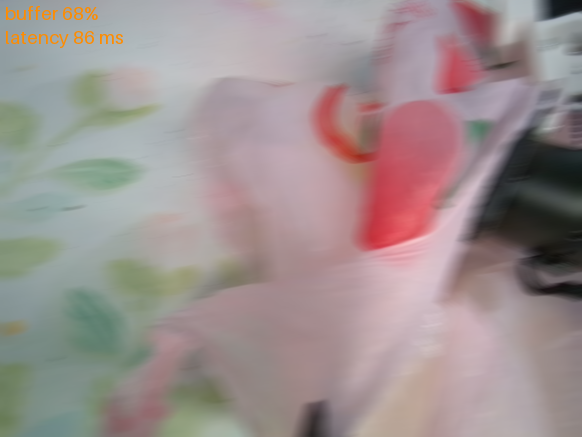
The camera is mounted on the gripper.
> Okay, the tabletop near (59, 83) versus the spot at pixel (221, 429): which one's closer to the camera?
the spot at pixel (221, 429)
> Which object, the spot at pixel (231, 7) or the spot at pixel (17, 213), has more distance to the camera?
the spot at pixel (231, 7)
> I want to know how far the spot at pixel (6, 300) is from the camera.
19.0 cm
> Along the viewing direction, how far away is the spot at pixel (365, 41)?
35.5 cm
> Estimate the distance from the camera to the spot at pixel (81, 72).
26.5 cm
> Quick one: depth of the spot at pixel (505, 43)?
15.2 cm
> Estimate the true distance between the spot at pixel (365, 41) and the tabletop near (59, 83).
30.6 cm
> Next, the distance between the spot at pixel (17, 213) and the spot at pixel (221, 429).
19.1 cm
